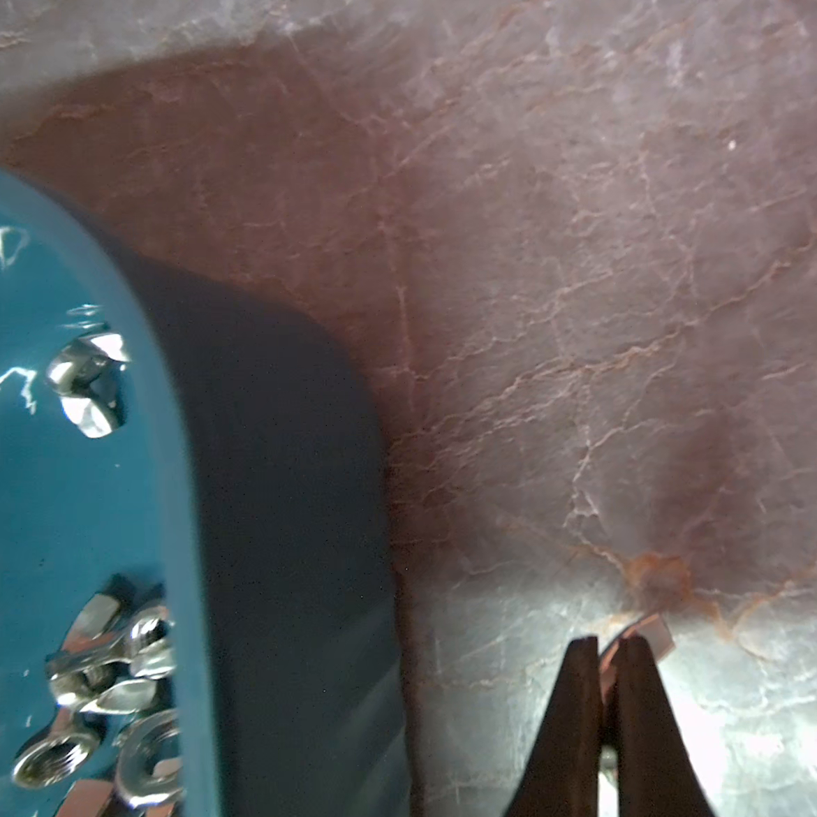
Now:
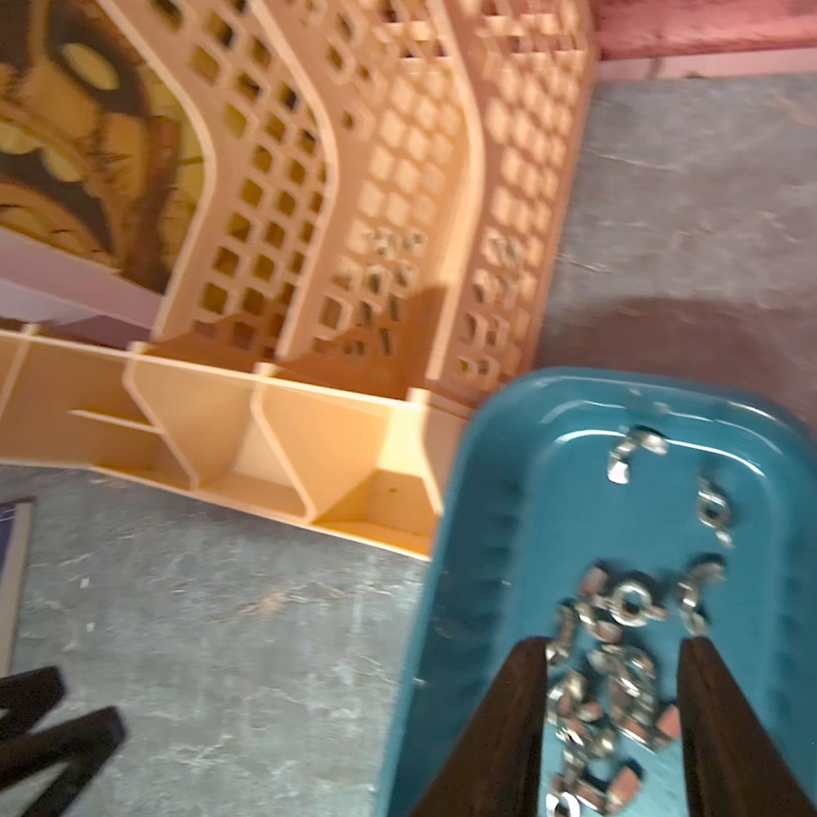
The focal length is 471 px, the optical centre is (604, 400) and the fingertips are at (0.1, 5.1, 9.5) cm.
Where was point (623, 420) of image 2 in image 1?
[58, 327]
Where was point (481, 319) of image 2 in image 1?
out of view
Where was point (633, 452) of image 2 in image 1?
[86, 372]
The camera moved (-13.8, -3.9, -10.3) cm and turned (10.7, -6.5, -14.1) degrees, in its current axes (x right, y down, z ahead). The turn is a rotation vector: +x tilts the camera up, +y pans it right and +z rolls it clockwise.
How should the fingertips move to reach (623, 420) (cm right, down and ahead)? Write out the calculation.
Match in image 1: (58, 327)
Lens distortion: small
Corrected for the turn = (58, 327) rotated by (-10.7, 6.5, 14.1) degrees = (202, 311)
Parallax in x = 202 - 623 = -421 px
Pixels from centre = 202 - 604 = -402 px
Depth = (focal length × move right - pixels from centre × move ahead) / parallax = (471 × (-13.8) - (-402) × (-10.3)) / (-421) = (-6499.8 - 4140.6) / (-421) = -10640.4 / (-421) = 25.3 cm
Right of the camera = (x - centre x) × depth / focal length = (623 - 604) × 25.3 / 471 = 1.0 cm
Down from the camera = (y - centre y) × depth / focal length = (420 - 400) × 25.3 / 471 = 1.1 cm
From the fingertips = (right, down, depth) - fingertips = (1.0, 1.1, 25.3) - (0.1, 5.1, 9.5) = (0.9, -4.0, 15.8) cm
Is that point where the fingertips would close? no
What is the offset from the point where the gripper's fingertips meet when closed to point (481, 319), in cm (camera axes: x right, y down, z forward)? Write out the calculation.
Match in image 1: out of view, so can't triangulate
Estimated depth ≈ 22.6 cm
Right of the camera ≈ -5.9 cm
Down from the camera ≈ -3.6 cm
From the fingertips = (right, down, depth) - fingertips = (-5.9, -3.6, 22.6) - (0.1, 5.1, 9.5) = (-6.0, -8.7, 13.1) cm
Is that point where the fingertips would close? no
